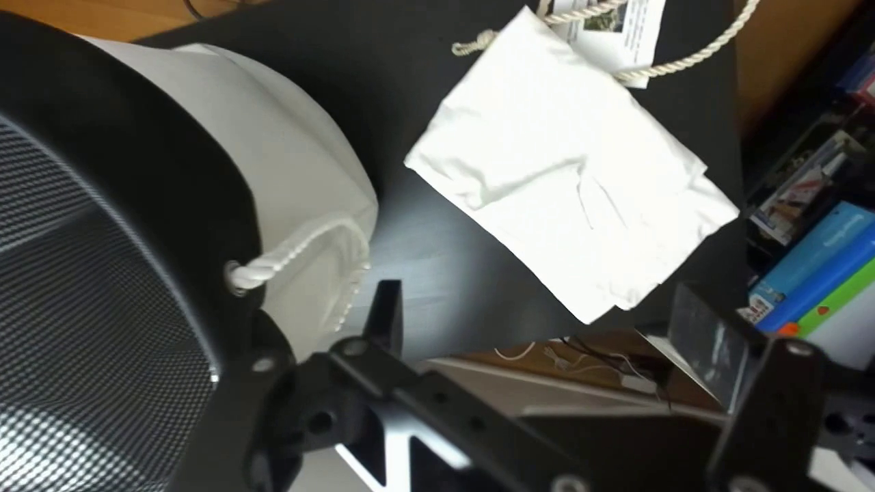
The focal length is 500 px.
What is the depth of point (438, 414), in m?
0.087
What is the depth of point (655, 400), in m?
1.221
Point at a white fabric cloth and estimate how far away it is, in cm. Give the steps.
Pixel: (542, 151)
Endpoints: (463, 79), (675, 269)
Size in pixels = √((675 - 463)² + (269 - 79)²) = 285 px
Actual size ≈ 38.2 cm
Depth = focal length · actual size / size in pixels = 500 · 38.2 / 285 = 67.0 cm
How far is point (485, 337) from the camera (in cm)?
76.7
